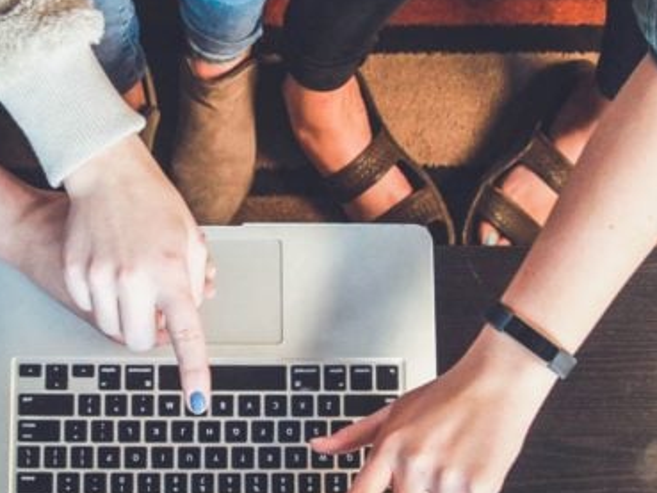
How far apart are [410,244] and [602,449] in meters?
0.20

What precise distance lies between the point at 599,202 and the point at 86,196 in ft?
1.21

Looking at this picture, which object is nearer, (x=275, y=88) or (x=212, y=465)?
(x=212, y=465)

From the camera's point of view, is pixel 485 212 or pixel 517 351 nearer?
pixel 517 351

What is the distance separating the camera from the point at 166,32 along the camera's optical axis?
1.30 metres

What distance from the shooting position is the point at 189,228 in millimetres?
738

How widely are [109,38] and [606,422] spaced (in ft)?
1.90

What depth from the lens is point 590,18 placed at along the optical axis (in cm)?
143

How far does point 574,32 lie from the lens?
4.65 feet

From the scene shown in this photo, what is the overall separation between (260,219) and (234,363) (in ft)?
1.96

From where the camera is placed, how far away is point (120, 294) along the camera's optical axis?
27.6 inches

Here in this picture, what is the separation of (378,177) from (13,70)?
2.10 ft

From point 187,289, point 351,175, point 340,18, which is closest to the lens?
point 187,289

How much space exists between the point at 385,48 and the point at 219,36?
36 cm

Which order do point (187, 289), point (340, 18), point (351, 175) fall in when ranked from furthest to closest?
point (351, 175)
point (340, 18)
point (187, 289)

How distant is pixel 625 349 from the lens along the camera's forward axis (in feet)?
2.62

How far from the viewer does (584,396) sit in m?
0.79

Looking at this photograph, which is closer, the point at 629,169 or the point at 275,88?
the point at 629,169

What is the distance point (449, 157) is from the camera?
4.53 ft

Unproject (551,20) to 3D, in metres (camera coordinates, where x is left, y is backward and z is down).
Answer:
(-0.30, -1.42, -0.31)

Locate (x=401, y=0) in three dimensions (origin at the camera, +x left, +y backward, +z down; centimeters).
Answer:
(-7, -106, -25)

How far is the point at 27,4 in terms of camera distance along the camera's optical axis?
2.30ft

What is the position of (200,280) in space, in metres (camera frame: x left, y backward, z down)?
(0.09, -0.73, 0.02)
